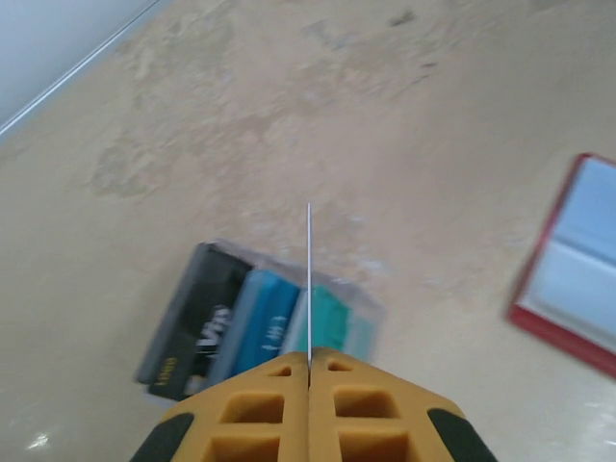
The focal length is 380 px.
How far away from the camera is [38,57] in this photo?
1.552 ft

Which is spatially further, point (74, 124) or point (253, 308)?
point (74, 124)

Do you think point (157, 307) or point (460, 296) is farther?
point (157, 307)

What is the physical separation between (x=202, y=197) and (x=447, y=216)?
0.209 metres

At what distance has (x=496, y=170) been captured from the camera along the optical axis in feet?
1.017

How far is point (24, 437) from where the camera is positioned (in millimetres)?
269

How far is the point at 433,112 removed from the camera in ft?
1.126

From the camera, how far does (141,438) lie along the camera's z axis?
0.258m

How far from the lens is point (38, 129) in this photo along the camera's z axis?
0.403 m

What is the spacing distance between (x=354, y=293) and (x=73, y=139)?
1.088 feet

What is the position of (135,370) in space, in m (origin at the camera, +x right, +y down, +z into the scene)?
(-0.127, 0.106, 0.279)

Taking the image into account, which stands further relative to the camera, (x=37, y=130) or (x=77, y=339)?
(x=37, y=130)

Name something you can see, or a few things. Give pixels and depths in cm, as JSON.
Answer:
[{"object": "dark card", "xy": [200, 316], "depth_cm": 22.2}, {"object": "card holder", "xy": [577, 270], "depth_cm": 26.0}]

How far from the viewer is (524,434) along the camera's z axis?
0.757 feet

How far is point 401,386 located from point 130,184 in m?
0.345

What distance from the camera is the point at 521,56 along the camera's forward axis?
1.173 feet

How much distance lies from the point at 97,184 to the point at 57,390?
0.183 metres

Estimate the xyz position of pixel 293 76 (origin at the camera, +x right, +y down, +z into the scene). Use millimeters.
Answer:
(-11, -156, 385)
